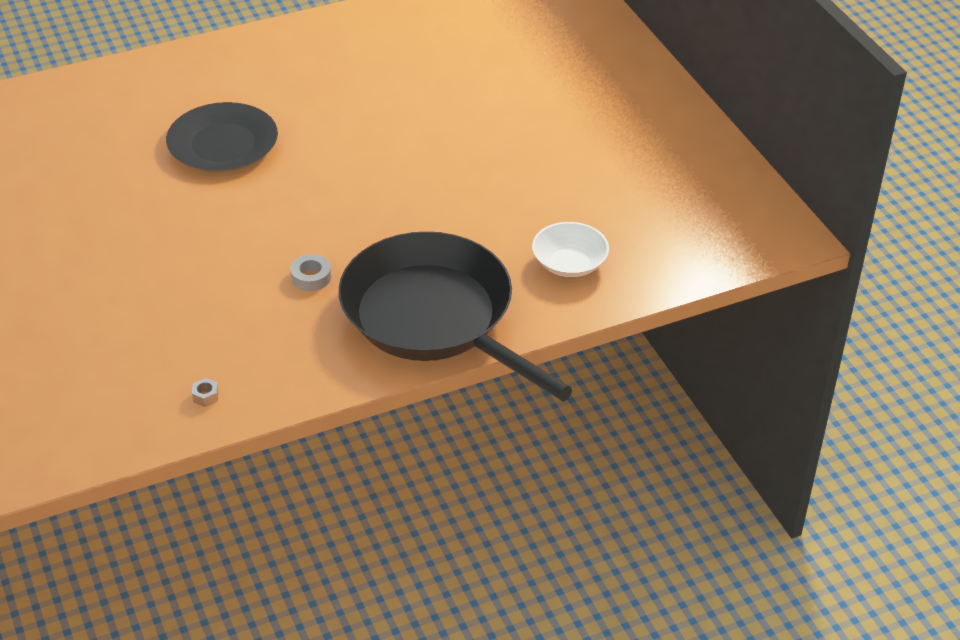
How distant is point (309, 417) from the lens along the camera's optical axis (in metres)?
2.181

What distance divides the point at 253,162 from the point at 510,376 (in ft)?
2.649

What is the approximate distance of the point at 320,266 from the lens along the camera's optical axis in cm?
237.2

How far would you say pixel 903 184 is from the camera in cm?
356.2

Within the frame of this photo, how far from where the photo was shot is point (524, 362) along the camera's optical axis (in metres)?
2.171

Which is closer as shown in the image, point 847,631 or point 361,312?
point 361,312

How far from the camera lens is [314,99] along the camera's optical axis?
2679 millimetres

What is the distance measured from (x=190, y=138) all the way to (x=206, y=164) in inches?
3.16

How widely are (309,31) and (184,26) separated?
1240 millimetres

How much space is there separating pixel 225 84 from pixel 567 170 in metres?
0.589

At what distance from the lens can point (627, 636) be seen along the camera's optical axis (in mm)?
2720

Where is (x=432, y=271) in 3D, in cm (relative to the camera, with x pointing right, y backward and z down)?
(-6.8, -238.1, -6.9)

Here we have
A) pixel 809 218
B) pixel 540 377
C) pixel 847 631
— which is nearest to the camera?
pixel 540 377

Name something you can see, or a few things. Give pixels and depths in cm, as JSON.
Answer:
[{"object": "bowl", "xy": [570, 248], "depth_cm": 241.9}, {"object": "pan", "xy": [434, 301], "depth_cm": 233.6}]

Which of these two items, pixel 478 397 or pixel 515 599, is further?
pixel 478 397

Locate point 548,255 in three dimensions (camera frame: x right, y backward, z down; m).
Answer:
(0.099, -2.404, -0.093)

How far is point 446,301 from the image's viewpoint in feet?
7.664

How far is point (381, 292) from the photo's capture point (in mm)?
2348
